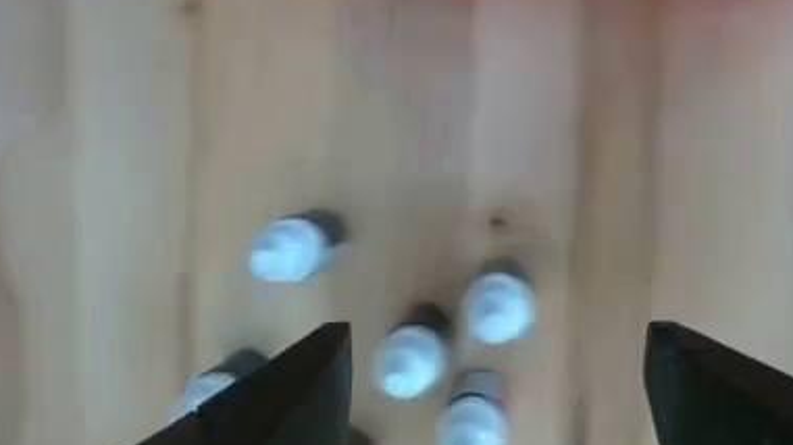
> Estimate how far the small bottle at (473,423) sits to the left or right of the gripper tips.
0.004m left
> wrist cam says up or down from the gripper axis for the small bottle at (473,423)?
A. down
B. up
A
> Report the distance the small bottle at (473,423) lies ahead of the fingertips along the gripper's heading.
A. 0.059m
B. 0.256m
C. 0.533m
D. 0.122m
A
